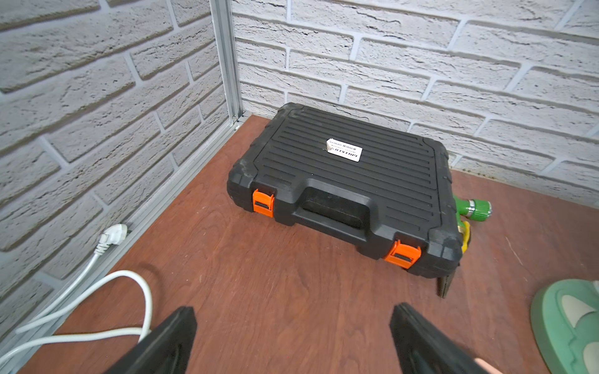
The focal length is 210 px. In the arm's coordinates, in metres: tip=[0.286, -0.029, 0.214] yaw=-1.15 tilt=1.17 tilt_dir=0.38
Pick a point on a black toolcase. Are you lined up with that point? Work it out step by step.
Black toolcase: at (379, 201)
Going straight down, the gripper lands at: (280, 354)
Gap right in the picture ≈ 0.143 m
Gap up in the picture ≈ 0.173 m
Picture right, in the arm's axes = (cos(yaw), sin(yaw)) = (cos(-1.15), sin(-1.15)) = (0.408, -0.913)
Picture up, in the arm's axes = (-sin(yaw), cos(yaw)) = (0.913, 0.408)
Move = gap right · picture right + gap up · picture up = 0.143 · (0.408, -0.913) + 0.173 · (0.913, 0.408) = (0.216, -0.060) m
Goal = tip + move = (0.286, -0.029) + (0.216, -0.060) = (0.502, -0.089) m
Distance to move = √(0.216² + (-0.060)²) = 0.224 m
Lined up (within 0.02 m)? 0.224 ≥ 0.02, so no
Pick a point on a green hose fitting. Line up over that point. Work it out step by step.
Green hose fitting: at (475, 209)
Going straight down, the gripper lands at: (280, 354)
Gap right in the picture ≈ 0.356 m
Gap up in the picture ≈ 0.202 m
Picture right, in the arm's axes = (cos(yaw), sin(yaw)) = (cos(-1.15), sin(-1.15)) = (0.408, -0.913)
Picture up, in the arm's axes = (-sin(yaw), cos(yaw)) = (0.913, 0.408)
Move = gap right · picture right + gap up · picture up = 0.356 · (0.408, -0.913) + 0.202 · (0.913, 0.408) = (0.330, -0.243) m
Goal = tip + move = (0.286, -0.029) + (0.330, -0.243) = (0.616, -0.272) m
Distance to move = √(0.330² + (-0.243)²) = 0.410 m
Lined up already (within 0.02 m)? 0.410 ≥ 0.02, so no
